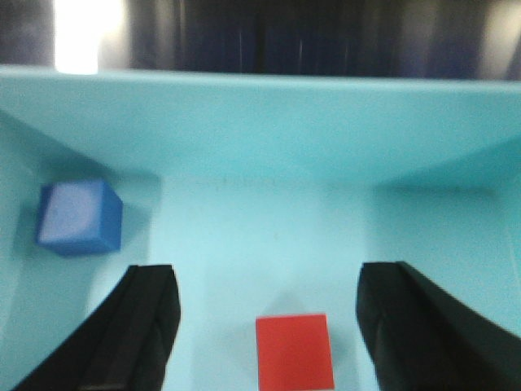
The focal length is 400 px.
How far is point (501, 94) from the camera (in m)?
0.181
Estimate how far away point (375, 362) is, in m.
0.099
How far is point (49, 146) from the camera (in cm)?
23.3
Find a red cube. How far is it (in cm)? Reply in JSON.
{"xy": [294, 346], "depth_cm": 19.1}
